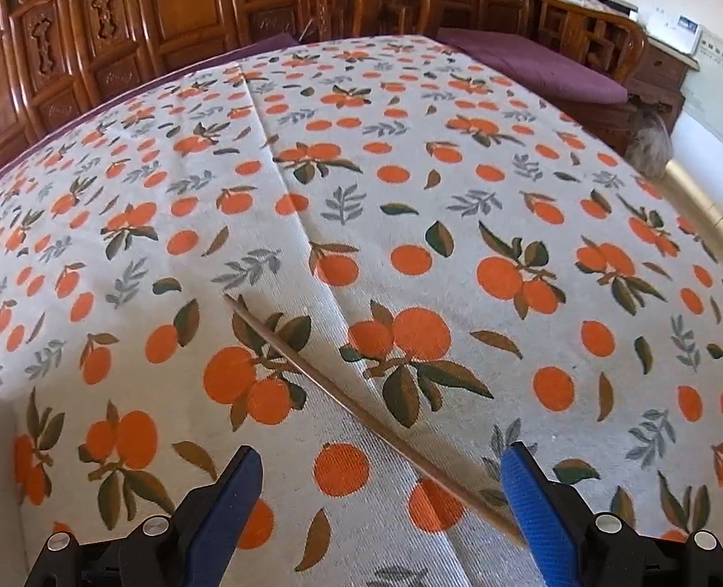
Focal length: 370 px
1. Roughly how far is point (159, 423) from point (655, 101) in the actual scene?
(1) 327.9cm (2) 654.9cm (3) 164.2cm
(3)
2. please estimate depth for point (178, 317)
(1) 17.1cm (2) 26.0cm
(1)
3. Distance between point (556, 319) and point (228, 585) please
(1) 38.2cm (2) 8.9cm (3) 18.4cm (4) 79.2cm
(3)
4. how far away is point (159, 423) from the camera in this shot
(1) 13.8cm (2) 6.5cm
(1)
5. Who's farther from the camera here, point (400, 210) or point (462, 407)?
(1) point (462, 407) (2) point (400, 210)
(2)
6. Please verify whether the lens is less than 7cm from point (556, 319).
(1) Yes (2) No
(2)
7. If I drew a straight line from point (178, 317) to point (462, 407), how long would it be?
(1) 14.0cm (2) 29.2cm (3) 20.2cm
(1)
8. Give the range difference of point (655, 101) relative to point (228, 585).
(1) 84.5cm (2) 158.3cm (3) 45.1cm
(1)
